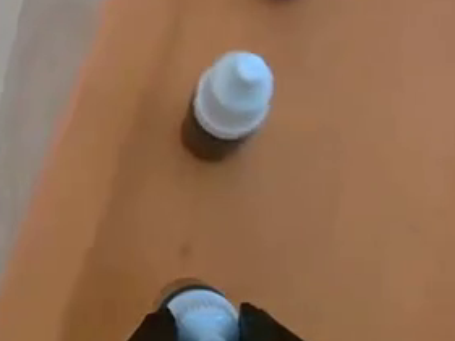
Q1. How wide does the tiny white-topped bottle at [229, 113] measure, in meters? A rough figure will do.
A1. 0.02 m, roughly.

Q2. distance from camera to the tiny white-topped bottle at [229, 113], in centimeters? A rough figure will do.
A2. The tiny white-topped bottle at [229, 113] sits about 14 cm away.

